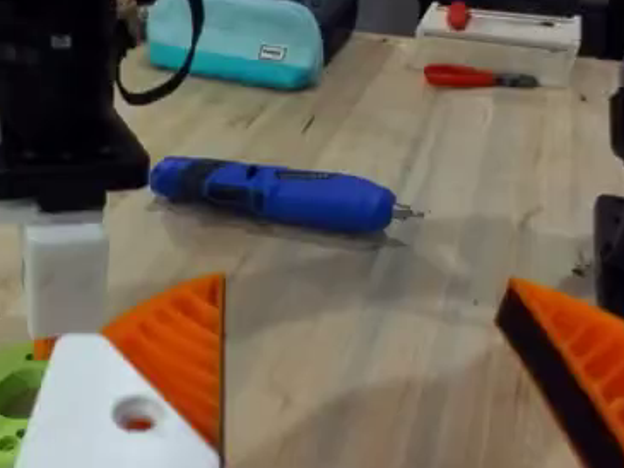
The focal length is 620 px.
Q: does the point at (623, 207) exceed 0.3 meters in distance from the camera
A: yes
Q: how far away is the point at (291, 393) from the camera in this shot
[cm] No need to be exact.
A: approx. 37 centimeters
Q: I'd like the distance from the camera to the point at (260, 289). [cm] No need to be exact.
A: approx. 45 centimeters
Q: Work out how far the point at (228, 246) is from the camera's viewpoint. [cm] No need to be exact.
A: approx. 49 centimeters
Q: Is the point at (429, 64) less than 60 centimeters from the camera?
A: no
